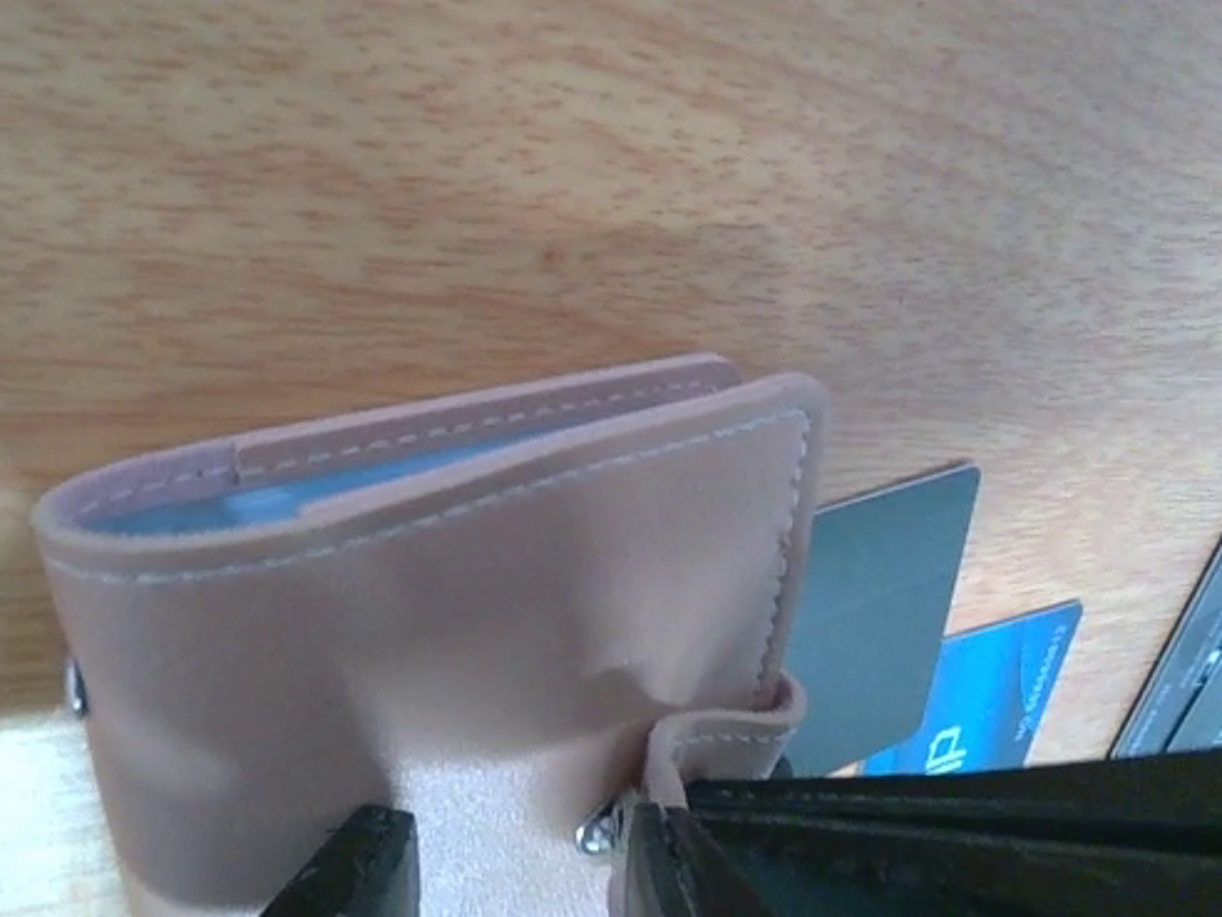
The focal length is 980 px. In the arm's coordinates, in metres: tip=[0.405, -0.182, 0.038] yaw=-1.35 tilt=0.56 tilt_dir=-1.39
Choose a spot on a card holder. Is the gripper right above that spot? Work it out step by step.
Card holder: at (493, 610)
Where the gripper would land: (482, 808)
Offset right in the picture ≈ 0.001 m
Offset up in the picture ≈ 0.024 m
Picture right, in the arm's axes = (cos(yaw), sin(yaw)) = (cos(-1.35), sin(-1.35)) = (0.219, -0.976)
Picture up, in the arm's axes = (-sin(yaw), cos(yaw)) = (0.976, 0.219)
Move = offset right × picture right + offset up × picture up = 0.001 × (0.219, -0.976) + 0.024 × (0.976, 0.219) = (0.024, 0.004) m
Target = tip + move = (0.405, -0.182) + (0.024, 0.004) = (0.429, -0.178) m
Length of the move = √(0.024² + 0.004²) = 0.024 m
Lined up (within 0.02 m)? 0.024 ≥ 0.02, so no
